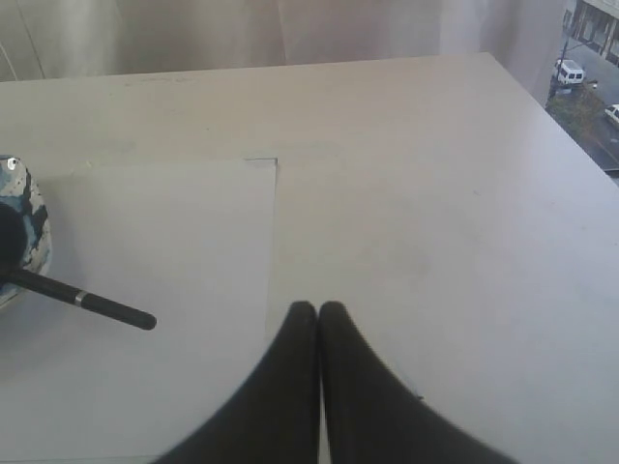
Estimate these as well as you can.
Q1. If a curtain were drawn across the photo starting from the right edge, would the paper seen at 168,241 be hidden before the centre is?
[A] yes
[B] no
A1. [B]

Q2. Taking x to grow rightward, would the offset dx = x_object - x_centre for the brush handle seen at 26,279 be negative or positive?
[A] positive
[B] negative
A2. [B]

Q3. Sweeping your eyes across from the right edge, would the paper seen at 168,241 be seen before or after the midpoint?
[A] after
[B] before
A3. [A]

